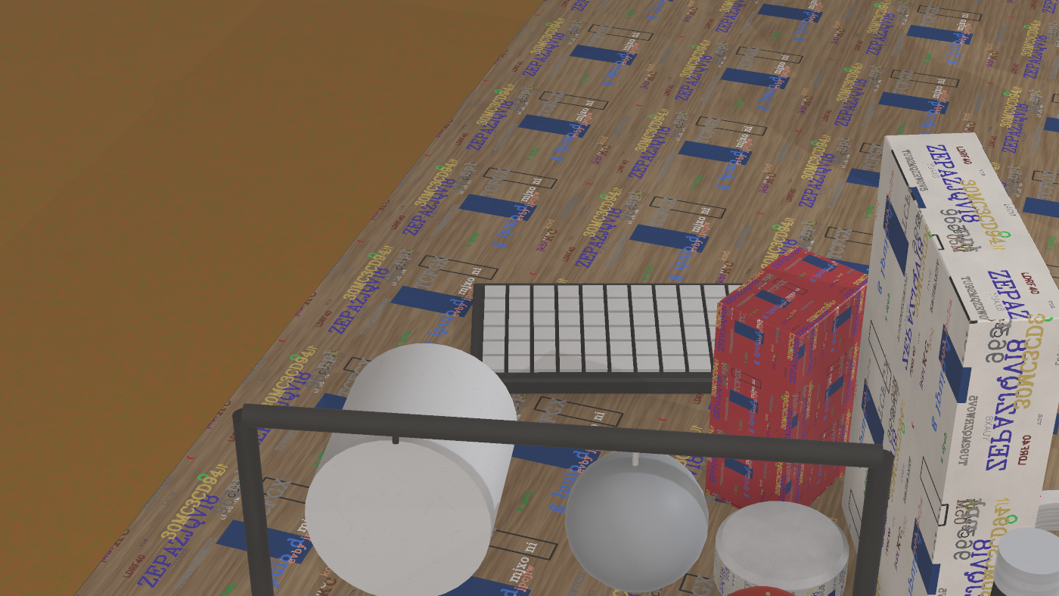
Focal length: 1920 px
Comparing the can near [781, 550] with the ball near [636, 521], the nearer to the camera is the ball.
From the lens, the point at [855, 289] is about 4.1 feet away.
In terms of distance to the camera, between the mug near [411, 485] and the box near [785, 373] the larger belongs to the box.
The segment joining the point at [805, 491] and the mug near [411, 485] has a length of 1.5 feet.
